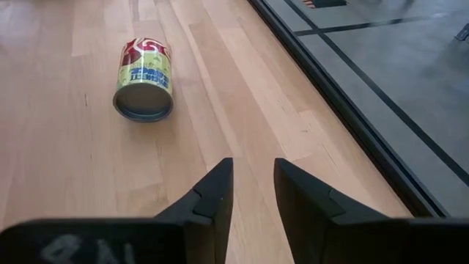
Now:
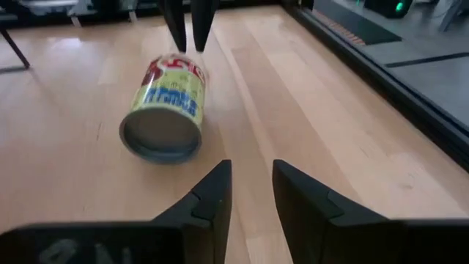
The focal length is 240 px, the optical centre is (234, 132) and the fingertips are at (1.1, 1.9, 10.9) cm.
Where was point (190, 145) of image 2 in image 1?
[164, 108]
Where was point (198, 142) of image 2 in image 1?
[170, 106]
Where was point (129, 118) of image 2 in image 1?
[120, 91]
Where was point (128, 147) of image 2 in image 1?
[119, 111]
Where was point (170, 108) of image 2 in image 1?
[151, 83]
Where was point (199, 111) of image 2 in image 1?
[170, 84]
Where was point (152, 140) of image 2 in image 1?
[136, 106]
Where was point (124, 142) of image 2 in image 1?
[116, 108]
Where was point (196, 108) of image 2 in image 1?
[168, 81]
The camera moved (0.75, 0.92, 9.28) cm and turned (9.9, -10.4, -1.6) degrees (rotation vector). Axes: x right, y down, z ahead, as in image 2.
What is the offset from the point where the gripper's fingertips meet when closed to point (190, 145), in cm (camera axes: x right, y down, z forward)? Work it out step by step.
Same point in image 1: (164, 108)
Lens distortion: small
With the camera's turn undone = (164, 108) rotated by (-9.9, 10.4, 1.6) degrees = (210, 149)
Disparity in x = 210 - 190 = 20 px
Pixels from centre = 210 - 234 = -24 px
Depth = (focal length · move right - pixels from centre · move ahead) / disparity = (240 · 0.75 - (-24) · 9.28) / 20 = (180 - (-222.72)) / 20 = 402.72 / 20 = 20.1 cm
Right of the camera = (x - centre x) · depth / focal length = (190 - 234) · 20.1 / 240 = -3.7 cm
Down from the camera = (y - centre y) · depth / focal length = (145 - 132) · 20.1 / 240 = 1.1 cm
Offset = (right, down, depth) - fingertips = (-3.7, 1.1, 20.1) - (1.1, 1.9, 10.9) = (-4.8, -0.8, 9.2) cm
Is that point where the fingertips would close? no
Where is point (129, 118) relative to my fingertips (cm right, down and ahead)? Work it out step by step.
Same point in image 1: (120, 91)
Lens distortion: small
With the camera's turn undone = (120, 91) rotated by (-9.9, 10.4, 1.6) degrees = (171, 132)
Disparity in x = 171 - 129 = 42 px
Pixels from centre = 171 - 234 = -63 px
Depth = (focal length · move right - pixels from centre · move ahead) / disparity = (240 · 0.75 - (-63) · 9.28) / 42 = (180 - (-584.64)) / 42 = 764.64 / 42 = 18.2 cm
Right of the camera = (x - centre x) · depth / focal length = (129 - 234) · 18.2 / 240 = -8.0 cm
Down from the camera = (y - centre y) · depth / focal length = (118 - 132) · 18.2 / 240 = -1.1 cm
Offset = (right, down, depth) - fingertips = (-8.0, -1.1, 18.2) - (1.1, 1.9, 10.9) = (-9.1, -3.0, 7.3) cm
Is that point where the fingertips would close? no
